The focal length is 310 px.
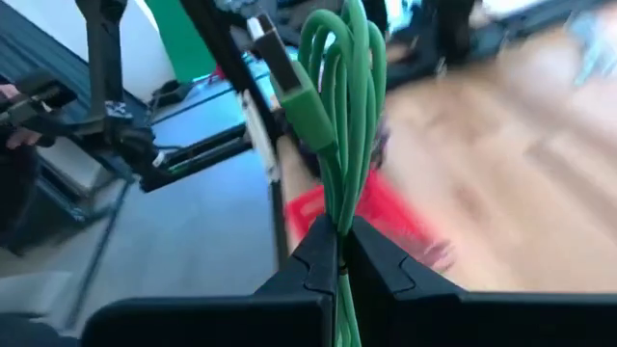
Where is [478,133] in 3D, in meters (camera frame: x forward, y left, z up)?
(0.422, -0.224, 0.056)

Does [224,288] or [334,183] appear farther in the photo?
[224,288]

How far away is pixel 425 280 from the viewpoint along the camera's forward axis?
0.202 ft

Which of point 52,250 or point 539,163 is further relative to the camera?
point 52,250

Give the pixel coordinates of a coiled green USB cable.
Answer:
(339, 125)

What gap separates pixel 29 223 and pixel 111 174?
2.216 feet

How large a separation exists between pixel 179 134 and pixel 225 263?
1577 mm

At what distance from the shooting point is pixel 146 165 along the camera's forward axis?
584mm

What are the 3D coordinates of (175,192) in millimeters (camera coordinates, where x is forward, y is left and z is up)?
(2131, 943, -122)

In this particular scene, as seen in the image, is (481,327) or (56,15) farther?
(56,15)

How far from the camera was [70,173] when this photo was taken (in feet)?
7.96

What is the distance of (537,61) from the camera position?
0.47 meters

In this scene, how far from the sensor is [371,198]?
39.0 cm

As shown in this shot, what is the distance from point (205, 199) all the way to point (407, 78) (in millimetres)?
1672

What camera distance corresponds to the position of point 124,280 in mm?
1727

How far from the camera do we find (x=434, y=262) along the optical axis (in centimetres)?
25.3

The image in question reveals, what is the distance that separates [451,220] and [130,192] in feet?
8.32

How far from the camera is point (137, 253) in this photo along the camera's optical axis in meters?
1.84
